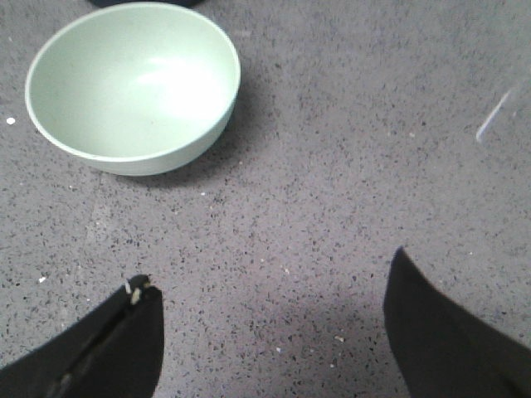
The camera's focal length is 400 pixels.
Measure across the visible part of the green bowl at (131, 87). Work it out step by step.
Actual span ≈ 13.2 cm
Edge pixels: (33, 61), (231, 111)
Span in the image = √((231 - 33)² + (111 - 61)²) = 204 px
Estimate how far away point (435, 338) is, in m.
0.09
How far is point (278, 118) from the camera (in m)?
0.31
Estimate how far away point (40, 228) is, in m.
0.27
